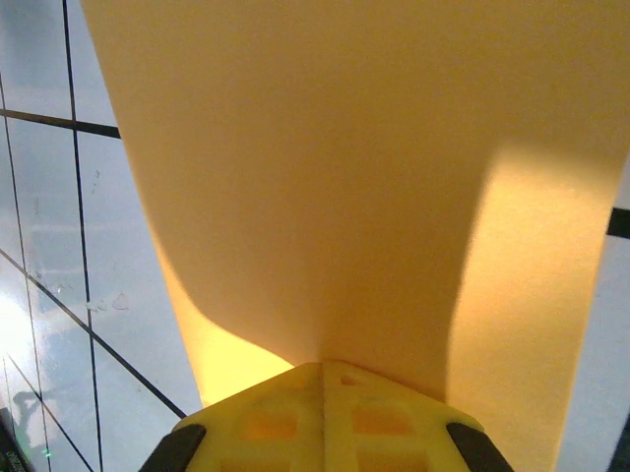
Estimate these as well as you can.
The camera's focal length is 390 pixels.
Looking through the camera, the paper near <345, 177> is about 3.1in away.
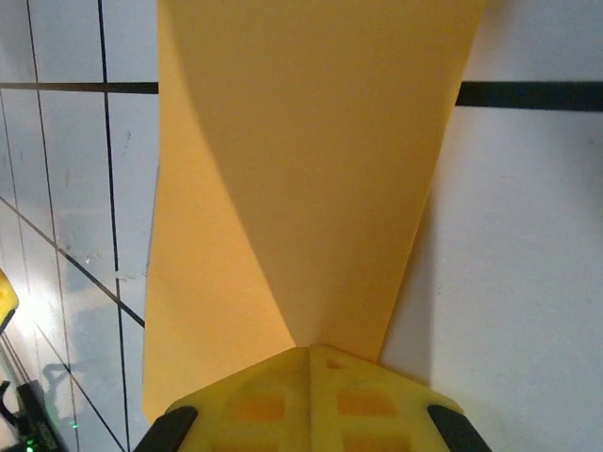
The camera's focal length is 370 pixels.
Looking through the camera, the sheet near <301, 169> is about 3.4in away.
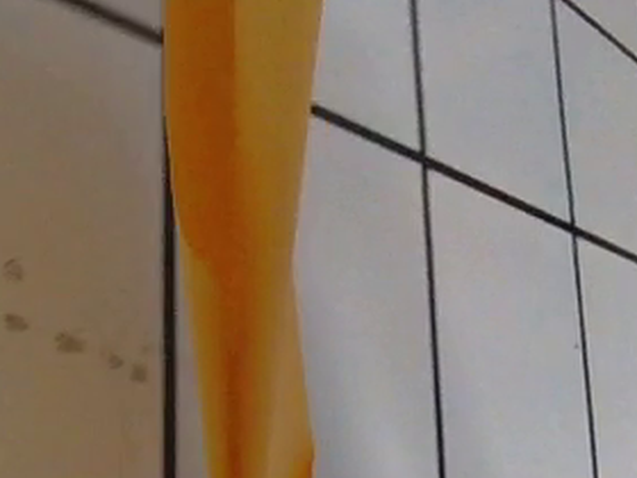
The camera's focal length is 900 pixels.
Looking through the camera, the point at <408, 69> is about 11.0in away.
